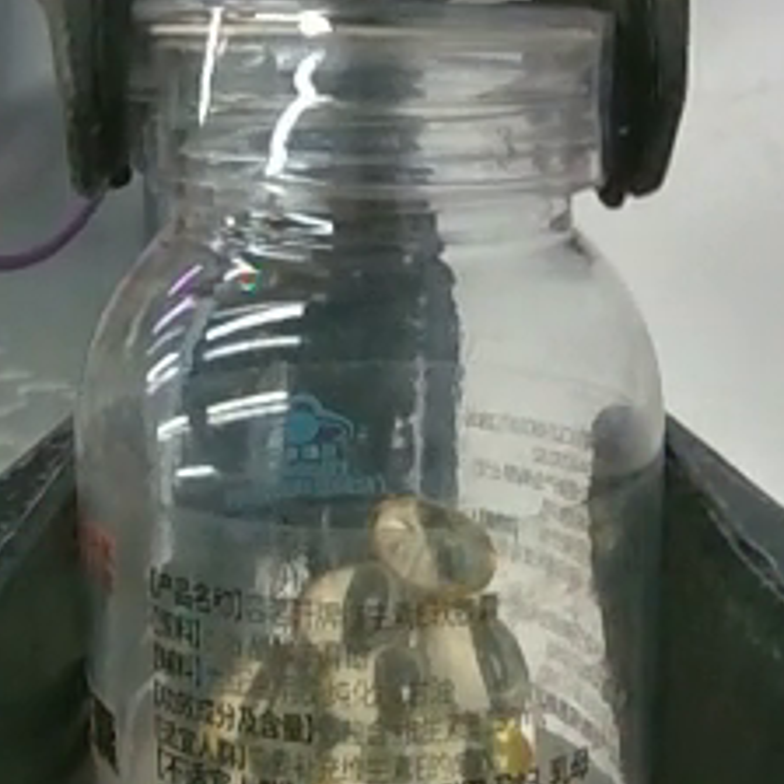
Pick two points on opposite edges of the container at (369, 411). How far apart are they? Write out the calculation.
Actual size ≈ 4.7 cm
Edge pixels: (85, 553), (656, 553)
Size in pixels = 656 − 85 = 571 px
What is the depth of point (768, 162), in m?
0.470
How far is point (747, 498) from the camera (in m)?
0.113
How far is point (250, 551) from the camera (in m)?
0.100
